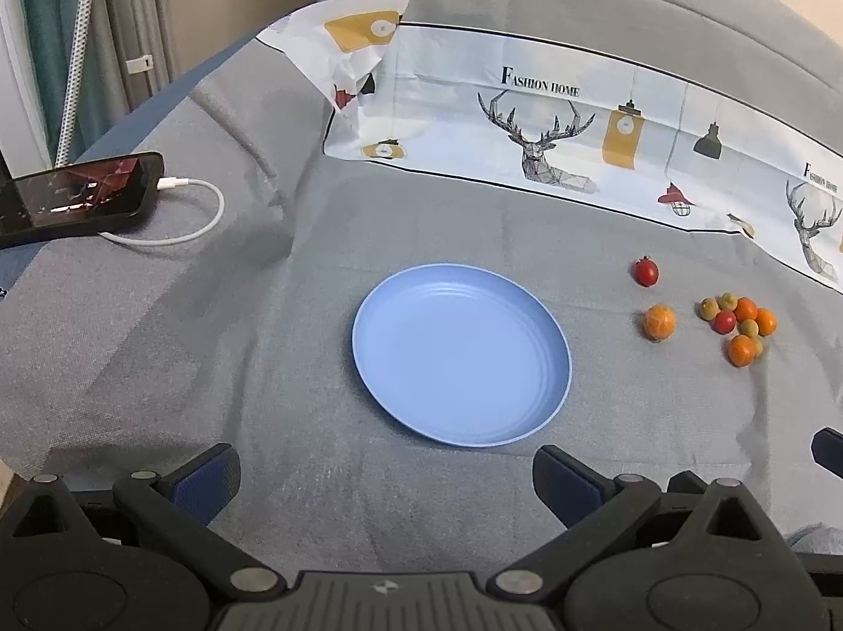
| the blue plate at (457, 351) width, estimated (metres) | 0.194 |
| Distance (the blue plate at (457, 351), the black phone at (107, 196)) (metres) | 0.312 |
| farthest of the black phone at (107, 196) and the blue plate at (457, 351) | blue plate |
